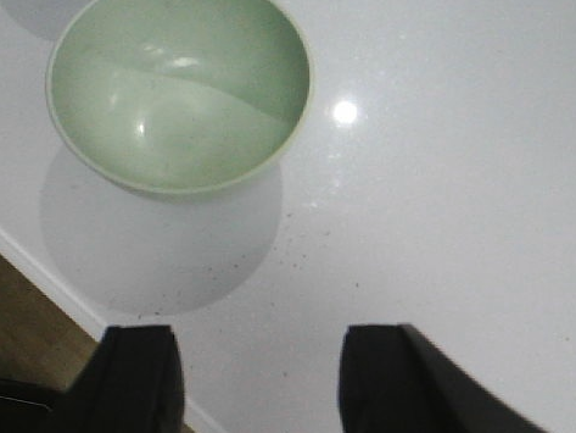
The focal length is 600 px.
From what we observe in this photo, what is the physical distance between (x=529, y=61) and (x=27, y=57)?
1.032 feet

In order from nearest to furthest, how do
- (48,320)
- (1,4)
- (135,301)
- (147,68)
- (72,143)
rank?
(72,143) < (135,301) < (147,68) < (1,4) < (48,320)

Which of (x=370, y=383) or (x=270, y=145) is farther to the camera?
(x=270, y=145)

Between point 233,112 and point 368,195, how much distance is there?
0.091 metres

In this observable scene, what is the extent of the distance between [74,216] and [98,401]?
25.9 centimetres

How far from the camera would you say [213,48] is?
0.345 m

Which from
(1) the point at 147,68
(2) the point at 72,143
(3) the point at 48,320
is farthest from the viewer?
(3) the point at 48,320

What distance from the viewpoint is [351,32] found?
0.391 m

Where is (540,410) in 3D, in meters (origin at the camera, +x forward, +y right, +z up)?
(0.311, 0.125, -0.096)

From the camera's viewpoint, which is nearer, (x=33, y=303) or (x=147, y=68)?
(x=147, y=68)

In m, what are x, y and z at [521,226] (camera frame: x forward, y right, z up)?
(0.349, 0.131, -0.005)

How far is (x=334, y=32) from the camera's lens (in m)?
0.390

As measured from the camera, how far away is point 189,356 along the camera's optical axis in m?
0.307

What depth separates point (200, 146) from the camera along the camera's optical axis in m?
0.339

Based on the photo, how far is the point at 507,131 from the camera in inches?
14.63

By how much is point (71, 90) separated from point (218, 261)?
118mm

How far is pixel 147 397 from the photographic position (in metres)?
0.089

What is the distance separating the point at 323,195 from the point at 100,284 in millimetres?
133

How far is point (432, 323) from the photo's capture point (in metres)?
0.323

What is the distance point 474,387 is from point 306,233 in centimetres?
24.7

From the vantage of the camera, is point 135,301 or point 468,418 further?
point 135,301

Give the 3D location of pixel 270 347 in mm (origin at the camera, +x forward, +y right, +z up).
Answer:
(311, -9, -67)

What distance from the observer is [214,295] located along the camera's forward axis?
319mm
